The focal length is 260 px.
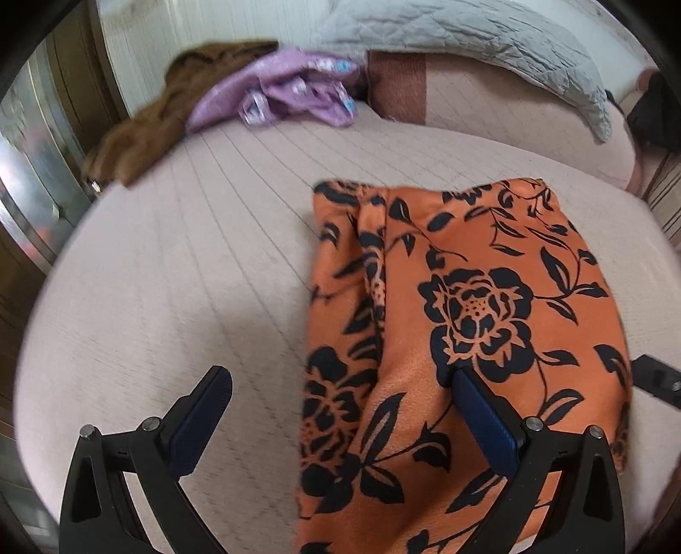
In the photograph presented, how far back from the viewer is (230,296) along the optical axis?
0.625 feet

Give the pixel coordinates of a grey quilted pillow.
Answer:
[468, 38]

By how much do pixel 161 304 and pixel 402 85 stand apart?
49.3 cm

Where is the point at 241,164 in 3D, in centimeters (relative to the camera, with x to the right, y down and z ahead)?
(-13.1, -17.0, 30.0)

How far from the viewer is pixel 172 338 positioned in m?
0.172

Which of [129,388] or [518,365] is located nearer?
[518,365]

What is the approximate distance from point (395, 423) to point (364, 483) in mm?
26

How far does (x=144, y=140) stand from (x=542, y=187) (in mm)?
578

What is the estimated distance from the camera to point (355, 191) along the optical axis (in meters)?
0.175

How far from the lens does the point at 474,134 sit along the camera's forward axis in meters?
0.386

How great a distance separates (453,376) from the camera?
0.311 feet

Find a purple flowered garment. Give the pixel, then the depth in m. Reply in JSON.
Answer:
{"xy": [289, 98], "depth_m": 0.301}

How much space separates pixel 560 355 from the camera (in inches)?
3.84

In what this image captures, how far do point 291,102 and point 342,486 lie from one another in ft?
1.398

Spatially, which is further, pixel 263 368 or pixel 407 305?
pixel 263 368

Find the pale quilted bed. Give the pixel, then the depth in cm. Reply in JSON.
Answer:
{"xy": [191, 277], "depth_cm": 20.3}

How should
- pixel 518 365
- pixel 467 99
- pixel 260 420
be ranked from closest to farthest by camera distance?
pixel 518 365 → pixel 260 420 → pixel 467 99

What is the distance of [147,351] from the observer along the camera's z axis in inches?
6.52

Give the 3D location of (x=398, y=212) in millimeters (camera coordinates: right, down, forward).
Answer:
(36, -50, 153)

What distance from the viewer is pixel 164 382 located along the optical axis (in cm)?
15.2
